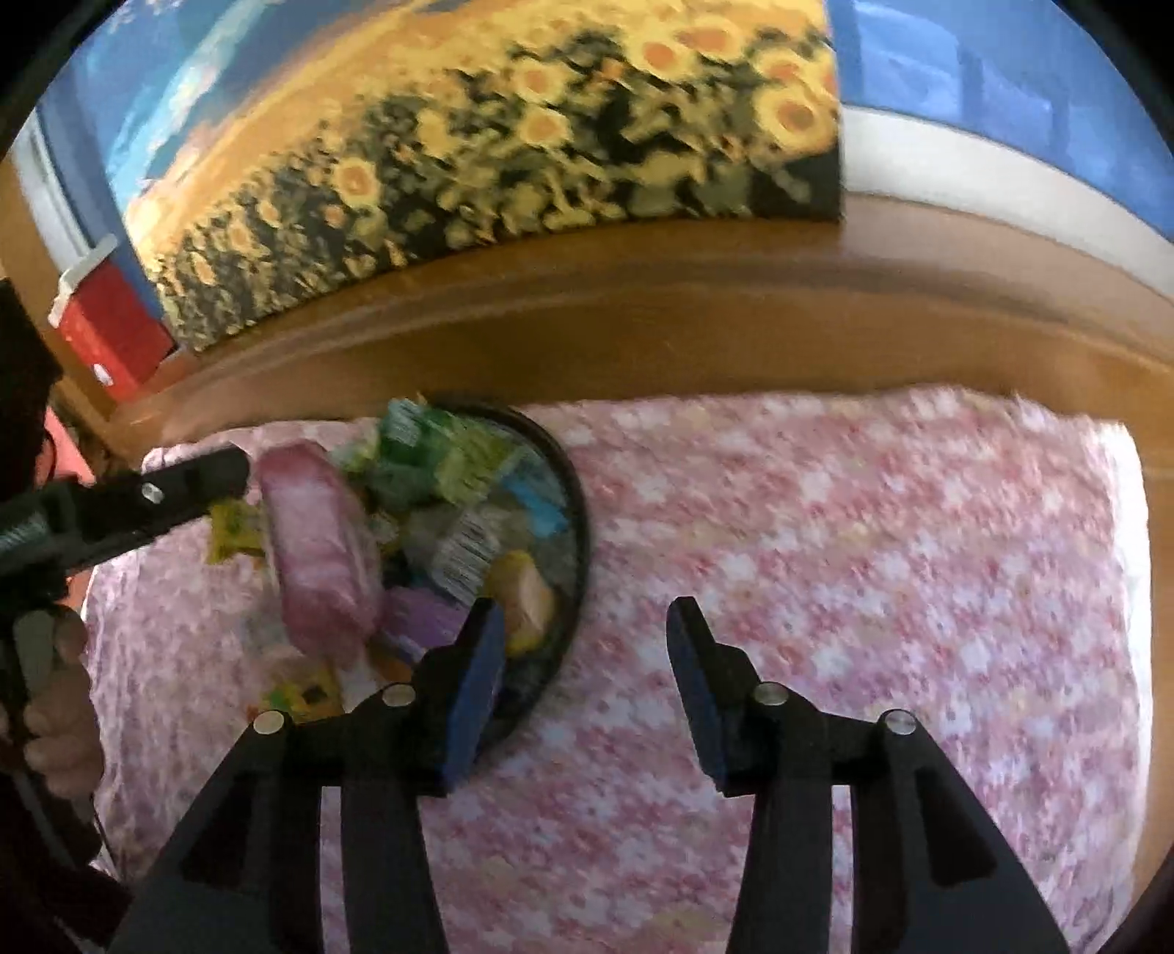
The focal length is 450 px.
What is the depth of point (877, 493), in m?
0.14
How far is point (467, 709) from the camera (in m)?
0.08
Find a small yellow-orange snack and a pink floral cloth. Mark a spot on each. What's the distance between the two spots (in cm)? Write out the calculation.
Small yellow-orange snack: at (524, 599), depth ~ 13.7 cm
Pink floral cloth: at (843, 558), depth ~ 14.4 cm
Difference across the image ~ 11.3 cm
Depth difference = 14.4 - 13.7 = 0.7 cm
Distance = sqrt(difference across the image**2 + depth difference**2) = sqrt(11.3**2 + 0.7**2) = 11.3 cm
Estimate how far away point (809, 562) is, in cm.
14.7
